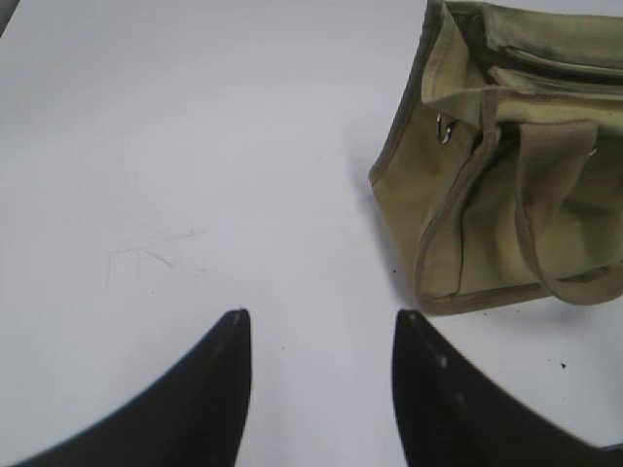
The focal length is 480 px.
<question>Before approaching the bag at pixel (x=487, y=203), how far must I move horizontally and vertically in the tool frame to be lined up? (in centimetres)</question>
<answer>Shift 12.2 centimetres right and 3.9 centimetres down.</answer>
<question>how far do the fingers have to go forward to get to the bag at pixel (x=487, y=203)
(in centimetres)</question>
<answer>About 22.7 centimetres.</answer>
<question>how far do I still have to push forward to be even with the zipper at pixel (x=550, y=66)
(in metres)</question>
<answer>Around 0.222 metres forward.</answer>
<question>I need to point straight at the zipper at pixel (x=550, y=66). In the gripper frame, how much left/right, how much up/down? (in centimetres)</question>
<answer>Shift 14.7 centimetres right and 5.5 centimetres up.</answer>
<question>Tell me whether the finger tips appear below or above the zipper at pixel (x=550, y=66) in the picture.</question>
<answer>In the picture, the finger tips are below the zipper at pixel (x=550, y=66).</answer>
